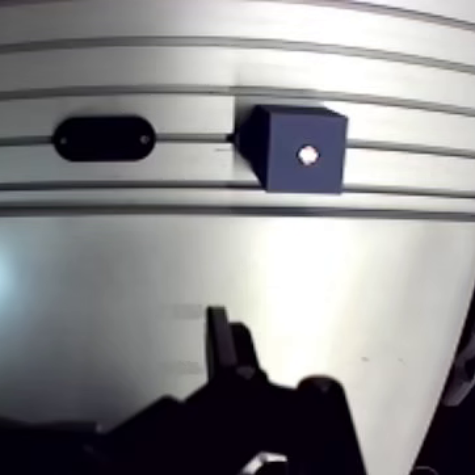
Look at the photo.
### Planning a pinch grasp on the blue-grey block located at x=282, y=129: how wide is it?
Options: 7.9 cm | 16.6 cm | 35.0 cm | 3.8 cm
7.9 cm

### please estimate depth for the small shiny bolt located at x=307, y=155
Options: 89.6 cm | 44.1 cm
44.1 cm

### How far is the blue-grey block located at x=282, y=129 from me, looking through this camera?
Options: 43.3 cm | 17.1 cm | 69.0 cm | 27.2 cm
43.3 cm

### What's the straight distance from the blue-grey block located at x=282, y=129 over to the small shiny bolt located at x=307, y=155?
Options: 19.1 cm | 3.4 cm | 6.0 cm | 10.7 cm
3.4 cm

